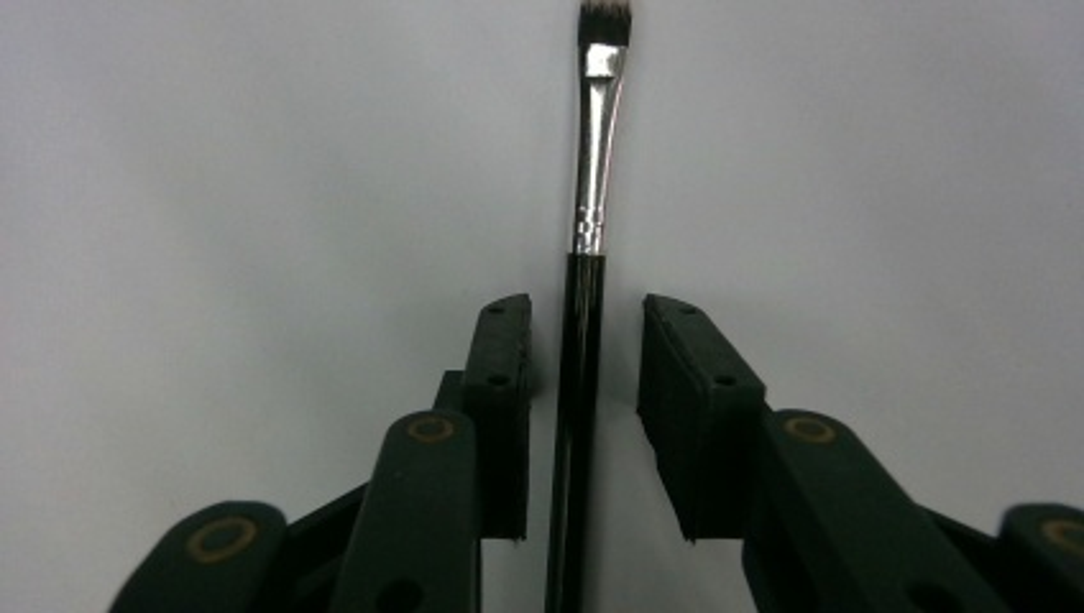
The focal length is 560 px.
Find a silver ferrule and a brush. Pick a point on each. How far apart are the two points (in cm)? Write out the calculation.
Silver ferrule: at (599, 57), depth ≈ 10.7 cm
Brush: at (571, 476), depth ≈ 10.8 cm
Gap across the image ≈ 8.1 cm
Depth gap = 10.8 - 10.7 = 0.1 cm
Total distance = sqrt(gap across the image^2 + depth gap^2) = sqrt(8.1^2 + 0.1^2) = 8.1 cm
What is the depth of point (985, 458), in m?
0.109
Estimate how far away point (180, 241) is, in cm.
11.1
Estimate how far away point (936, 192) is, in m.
0.109
